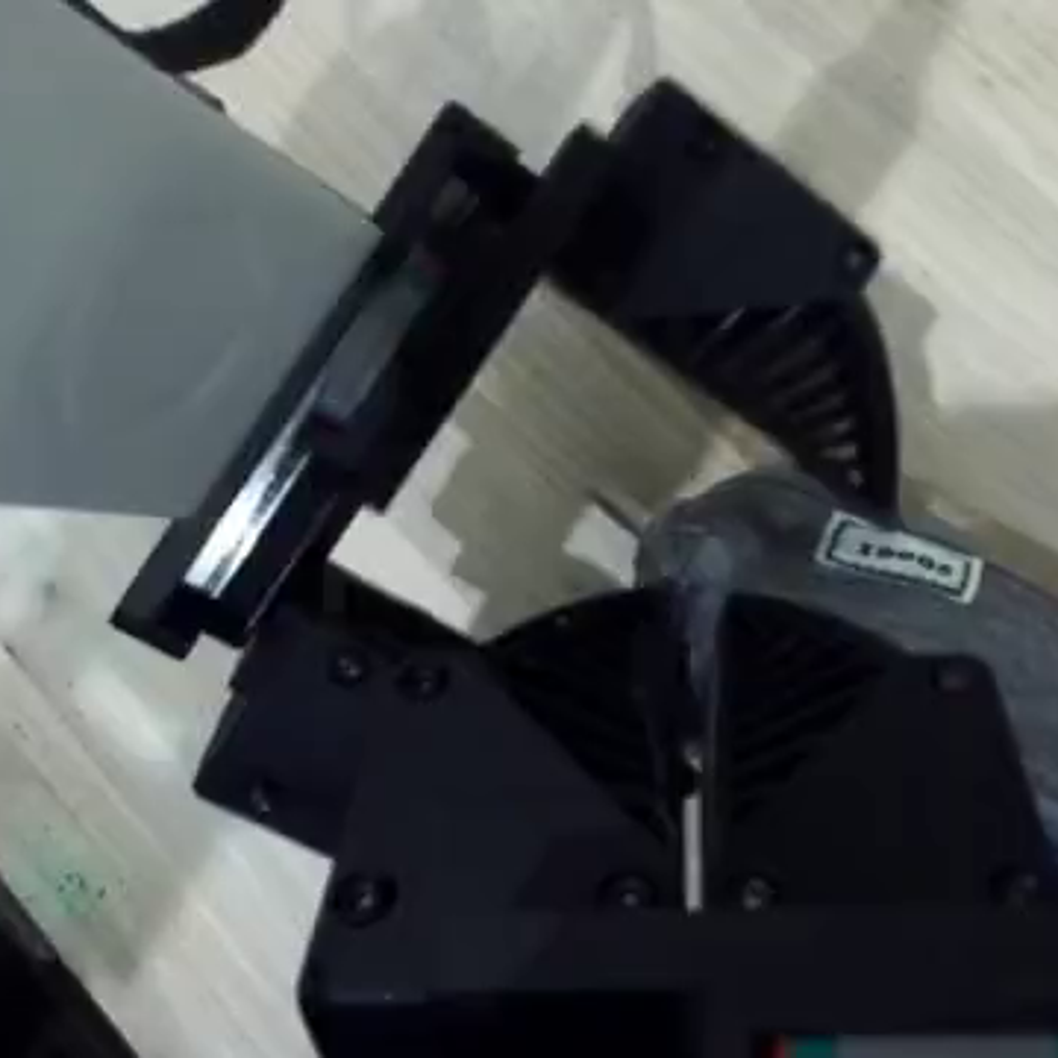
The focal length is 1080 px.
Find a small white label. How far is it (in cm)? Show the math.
Pixel: (903, 553)
Endpoints: (821, 534), (980, 587)
Size in pixels = √((980 - 821)² + (587 - 534)²) = 168 px
Actual size ≈ 3.7 cm
Distance from the camera = focal length · actual size / size in pixels = 1080 · 3.7 / 168 = 23.8 cm
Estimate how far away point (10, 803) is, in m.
0.37
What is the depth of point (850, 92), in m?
0.30
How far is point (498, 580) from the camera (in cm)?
32.7
